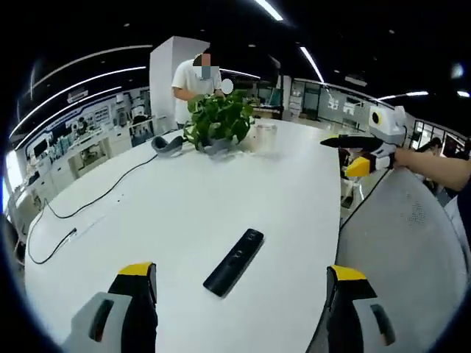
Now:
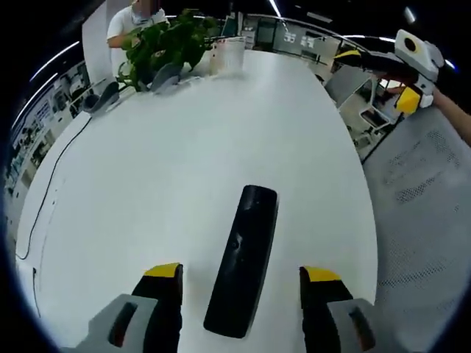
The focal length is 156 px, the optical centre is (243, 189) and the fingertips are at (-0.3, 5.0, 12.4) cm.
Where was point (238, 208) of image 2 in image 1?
[240, 237]
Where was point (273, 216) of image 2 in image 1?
[257, 247]
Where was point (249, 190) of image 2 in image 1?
[249, 231]
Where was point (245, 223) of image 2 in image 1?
[240, 247]
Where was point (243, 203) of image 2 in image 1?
[243, 234]
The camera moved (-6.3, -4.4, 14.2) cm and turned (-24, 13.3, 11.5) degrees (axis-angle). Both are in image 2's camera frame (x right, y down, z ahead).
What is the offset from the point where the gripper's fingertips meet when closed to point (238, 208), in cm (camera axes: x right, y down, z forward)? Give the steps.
Same point in image 1: (240, 237)
Lens distortion: too large to triangulate
Depth ~ 16.2 cm
Right of the camera = (x - centre x) * depth / focal length = (238 - 243) * 16.2 / 156 = -0.5 cm
Down from the camera = (y - centre y) * depth / focal length = (208 - 189) * 16.2 / 156 = 2.0 cm
Offset = (right, down, depth) - fingertips = (-0.5, 2.0, 16.2) - (-0.3, 5.0, 12.4) = (-0.2, -3.0, 3.8) cm
If I closed now, would that point be between the fingertips? no
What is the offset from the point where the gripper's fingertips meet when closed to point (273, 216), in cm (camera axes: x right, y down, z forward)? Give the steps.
Same point in image 1: (257, 247)
Lens distortion: small
Without the rotation = (257, 247) rotated by (24, -13.3, -11.5) degrees = (225, 179)
Disparity in x = 225 - 273 = -48 px
Pixels from centre = 225 - 243 = -18 px
Depth = (focal length * move right - pixels from centre * move ahead) / disparity = (156 * (-6.3) - (-18) * 14.2) / (-48) = (-982.8 - (-255.6)) / (-48) = -727.2 / (-48) = 15.2 cm
Right of the camera = (x - centre x) * depth / focal length = (273 - 243) * 15.2 / 156 = 2.9 cm
Down from the camera = (y - centre y) * depth / focal length = (216 - 189) * 15.2 / 156 = 2.6 cm
Offset = (right, down, depth) - fingertips = (2.9, 2.6, 15.2) - (-0.3, 5.0, 12.4) = (3.2, -2.4, 2.8) cm
If I closed now, would that point be between the fingertips? no
